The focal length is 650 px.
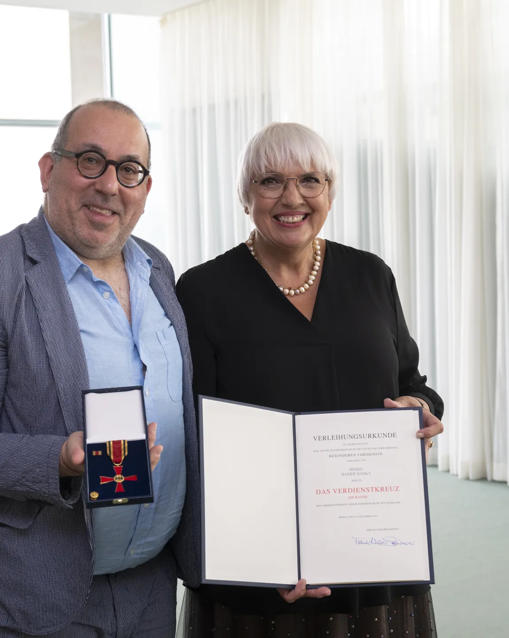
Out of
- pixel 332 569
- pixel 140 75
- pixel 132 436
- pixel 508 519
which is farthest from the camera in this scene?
pixel 140 75

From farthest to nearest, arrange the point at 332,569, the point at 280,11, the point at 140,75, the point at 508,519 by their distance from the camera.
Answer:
the point at 140,75, the point at 280,11, the point at 508,519, the point at 332,569

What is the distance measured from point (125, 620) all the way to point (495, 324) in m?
3.65

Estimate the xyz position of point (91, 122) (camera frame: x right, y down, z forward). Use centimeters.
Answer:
(-36, -43, 145)

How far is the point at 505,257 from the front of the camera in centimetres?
432

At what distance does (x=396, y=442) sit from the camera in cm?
142

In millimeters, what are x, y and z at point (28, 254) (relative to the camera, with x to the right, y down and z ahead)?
(-472, -134, 1369)

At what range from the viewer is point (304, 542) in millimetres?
1387

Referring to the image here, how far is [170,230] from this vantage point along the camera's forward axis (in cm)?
631

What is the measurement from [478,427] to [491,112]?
2.13 metres

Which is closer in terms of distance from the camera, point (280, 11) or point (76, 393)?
point (76, 393)

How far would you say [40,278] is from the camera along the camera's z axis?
1346 millimetres

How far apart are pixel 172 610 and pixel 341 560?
47 cm

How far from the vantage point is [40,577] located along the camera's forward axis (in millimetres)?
1306

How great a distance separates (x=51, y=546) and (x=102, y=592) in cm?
20

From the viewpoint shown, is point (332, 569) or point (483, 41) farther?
point (483, 41)

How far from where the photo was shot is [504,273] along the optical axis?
433 centimetres

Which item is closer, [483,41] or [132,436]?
[132,436]

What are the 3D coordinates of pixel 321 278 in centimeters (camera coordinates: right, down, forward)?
(18, -11, 181)

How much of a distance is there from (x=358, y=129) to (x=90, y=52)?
2862 mm

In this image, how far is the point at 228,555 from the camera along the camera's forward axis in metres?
1.31

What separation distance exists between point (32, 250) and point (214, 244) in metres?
4.81

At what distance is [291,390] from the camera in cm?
163
